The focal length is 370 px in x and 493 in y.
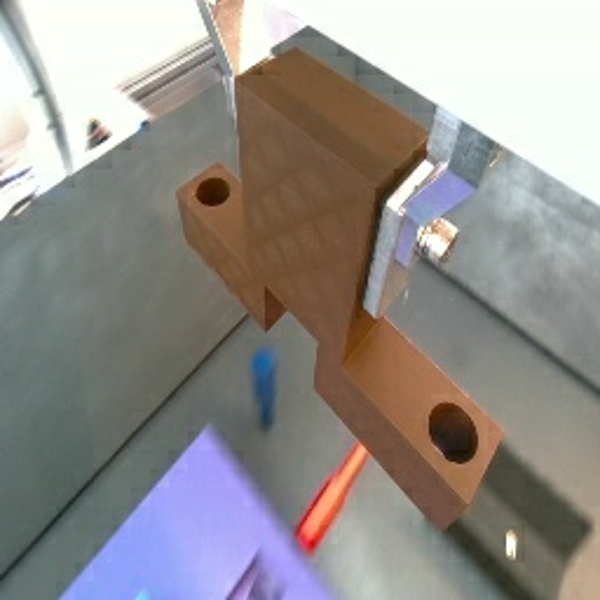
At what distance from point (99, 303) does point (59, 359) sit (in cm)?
5.5

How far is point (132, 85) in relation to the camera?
0.77 m

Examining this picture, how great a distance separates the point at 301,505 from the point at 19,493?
271 mm

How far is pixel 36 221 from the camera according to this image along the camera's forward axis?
0.35 metres

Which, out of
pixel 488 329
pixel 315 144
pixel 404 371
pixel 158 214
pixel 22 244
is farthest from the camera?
pixel 488 329

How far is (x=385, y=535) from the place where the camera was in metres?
0.36

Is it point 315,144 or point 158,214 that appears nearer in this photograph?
point 315,144

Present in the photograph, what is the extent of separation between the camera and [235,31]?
0.435 ft

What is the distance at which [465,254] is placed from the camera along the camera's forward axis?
0.51 m

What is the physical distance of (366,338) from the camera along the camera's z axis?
17.4cm

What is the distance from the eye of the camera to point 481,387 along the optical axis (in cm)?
44.2

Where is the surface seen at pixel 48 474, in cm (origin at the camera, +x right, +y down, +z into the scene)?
(-24.2, 12.8, 35.9)

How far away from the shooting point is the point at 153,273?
415 millimetres

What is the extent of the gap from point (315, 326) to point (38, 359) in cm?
32.0

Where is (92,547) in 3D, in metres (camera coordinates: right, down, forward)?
(-0.197, 0.180, 0.357)

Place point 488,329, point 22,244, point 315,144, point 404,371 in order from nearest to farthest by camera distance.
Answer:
point 315,144 → point 404,371 → point 22,244 → point 488,329

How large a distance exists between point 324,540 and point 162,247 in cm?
29.4

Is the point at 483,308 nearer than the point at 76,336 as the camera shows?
No

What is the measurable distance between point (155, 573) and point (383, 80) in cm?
55.7

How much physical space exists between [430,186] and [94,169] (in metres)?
0.38

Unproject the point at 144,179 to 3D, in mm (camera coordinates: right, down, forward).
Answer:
(-166, -104, 409)

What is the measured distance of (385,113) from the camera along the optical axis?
127 mm

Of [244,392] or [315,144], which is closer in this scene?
[315,144]
